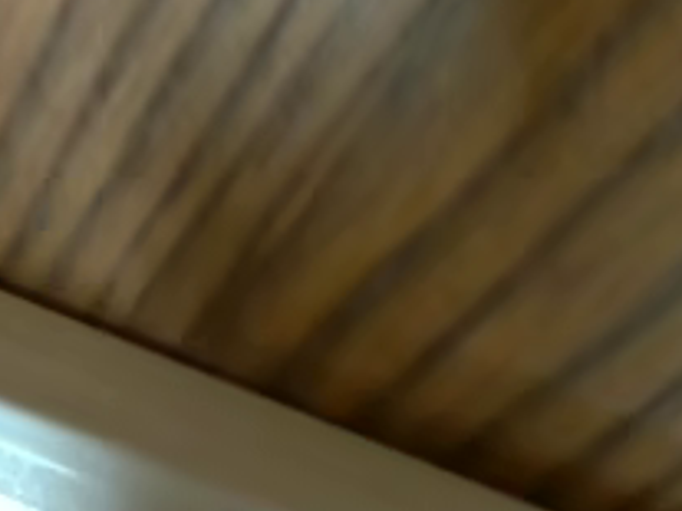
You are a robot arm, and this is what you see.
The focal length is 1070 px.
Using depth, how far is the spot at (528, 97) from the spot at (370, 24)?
~15 mm
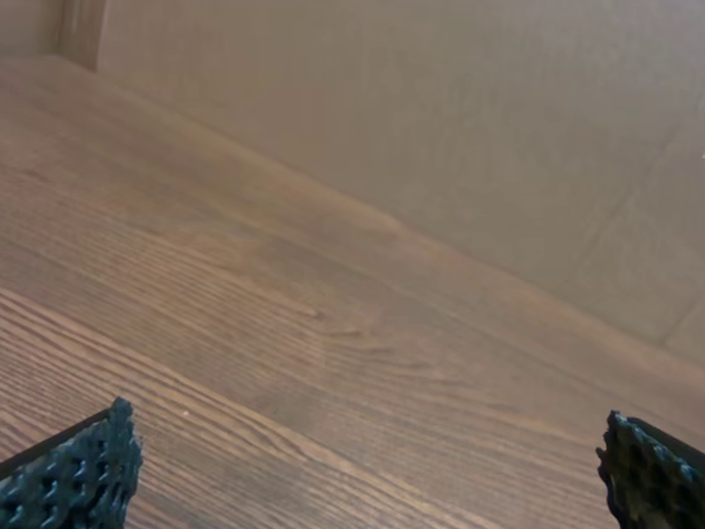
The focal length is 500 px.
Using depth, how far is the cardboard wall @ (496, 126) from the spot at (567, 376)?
~286 mm
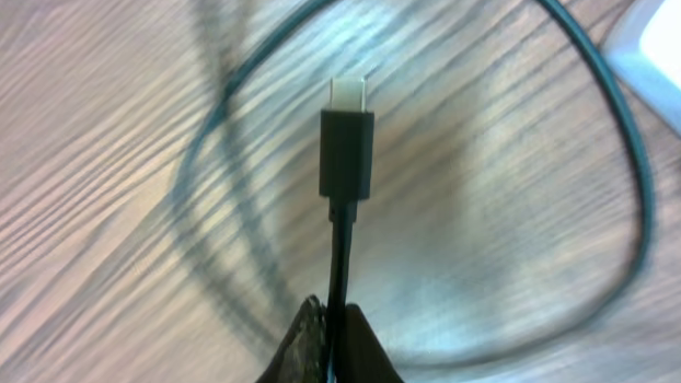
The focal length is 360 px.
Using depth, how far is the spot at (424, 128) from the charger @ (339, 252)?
~83 mm
